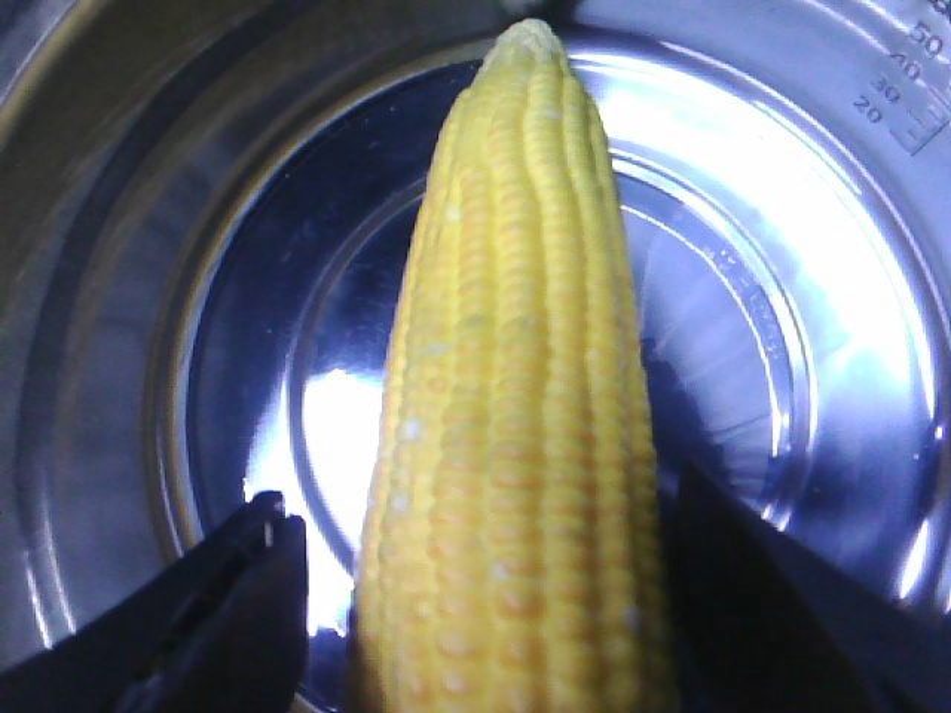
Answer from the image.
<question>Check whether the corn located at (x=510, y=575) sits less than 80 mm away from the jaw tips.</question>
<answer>yes</answer>
